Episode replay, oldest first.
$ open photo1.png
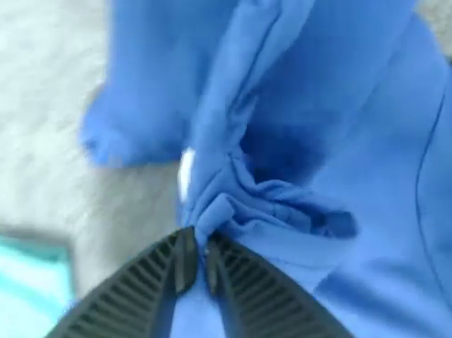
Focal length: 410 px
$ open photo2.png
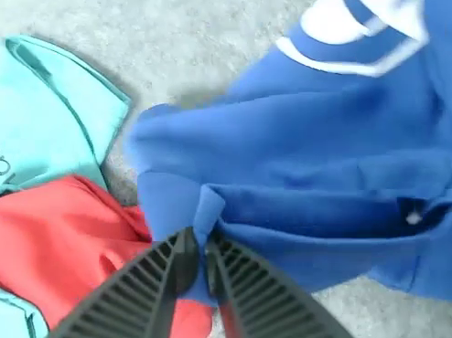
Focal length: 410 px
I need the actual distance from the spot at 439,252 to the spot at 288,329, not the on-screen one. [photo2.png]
Just about 5.0 inches.
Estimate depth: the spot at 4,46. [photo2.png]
Roughly 11.4 inches from the viewpoint.
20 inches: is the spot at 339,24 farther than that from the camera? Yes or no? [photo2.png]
no
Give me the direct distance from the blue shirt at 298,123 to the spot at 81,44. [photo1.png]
That's roughly 4.5 inches.
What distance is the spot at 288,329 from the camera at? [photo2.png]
Around 3.4 inches.
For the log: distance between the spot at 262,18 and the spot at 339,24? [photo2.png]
I get 2.2 inches.
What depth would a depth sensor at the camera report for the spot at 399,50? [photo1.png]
The depth is 6.5 inches.
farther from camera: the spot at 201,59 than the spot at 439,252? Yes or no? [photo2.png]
yes
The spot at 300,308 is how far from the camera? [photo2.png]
It's roughly 3.6 inches from the lens.
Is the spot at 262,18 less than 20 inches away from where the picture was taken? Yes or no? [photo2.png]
yes
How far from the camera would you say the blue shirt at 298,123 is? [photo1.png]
I'd say 6.9 inches.
